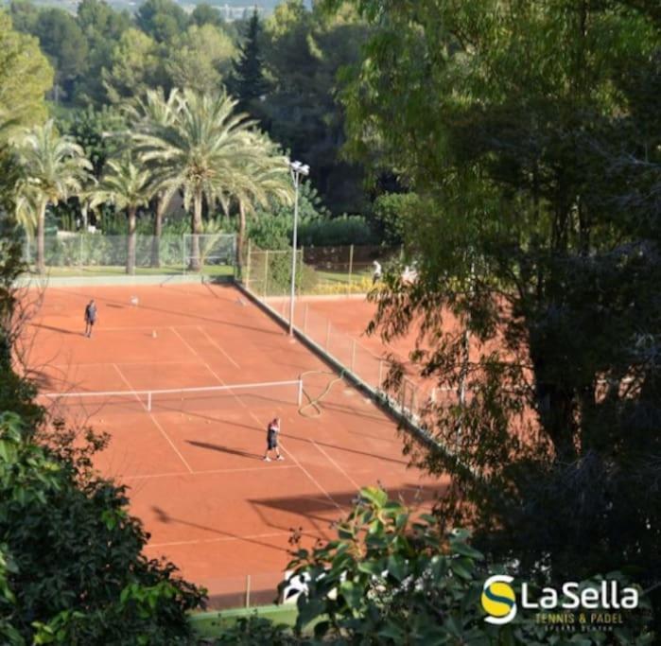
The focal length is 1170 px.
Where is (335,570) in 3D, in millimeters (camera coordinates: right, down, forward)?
(25, 1301, 6148)

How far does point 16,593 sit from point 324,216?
174 feet

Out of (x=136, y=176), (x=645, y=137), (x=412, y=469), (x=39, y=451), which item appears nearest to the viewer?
(x=39, y=451)

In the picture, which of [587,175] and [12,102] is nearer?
[587,175]

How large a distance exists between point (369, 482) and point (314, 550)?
59.1 ft

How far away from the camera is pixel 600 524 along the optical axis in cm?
1047

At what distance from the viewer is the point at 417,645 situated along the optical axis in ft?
19.1

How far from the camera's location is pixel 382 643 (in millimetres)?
6066

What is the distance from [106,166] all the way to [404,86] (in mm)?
42293

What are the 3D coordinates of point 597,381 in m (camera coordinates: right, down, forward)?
(2.86, 0.63, 12.58)

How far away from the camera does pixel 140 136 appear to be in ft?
144

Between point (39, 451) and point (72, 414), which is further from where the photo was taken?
point (72, 414)

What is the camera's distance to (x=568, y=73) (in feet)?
46.0

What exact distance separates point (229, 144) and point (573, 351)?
34935 mm

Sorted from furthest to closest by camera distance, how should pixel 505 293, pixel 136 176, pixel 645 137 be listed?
pixel 136 176
pixel 505 293
pixel 645 137

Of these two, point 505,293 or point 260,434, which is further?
point 260,434

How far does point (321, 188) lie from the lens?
68688mm

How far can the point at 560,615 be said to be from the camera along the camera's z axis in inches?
293

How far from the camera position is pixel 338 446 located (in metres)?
27.0

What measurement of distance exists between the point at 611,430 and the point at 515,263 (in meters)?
2.88

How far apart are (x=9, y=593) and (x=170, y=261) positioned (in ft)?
130

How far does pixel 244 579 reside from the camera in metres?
17.2

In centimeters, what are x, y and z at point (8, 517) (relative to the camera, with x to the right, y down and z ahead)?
(-246, 149, 897)
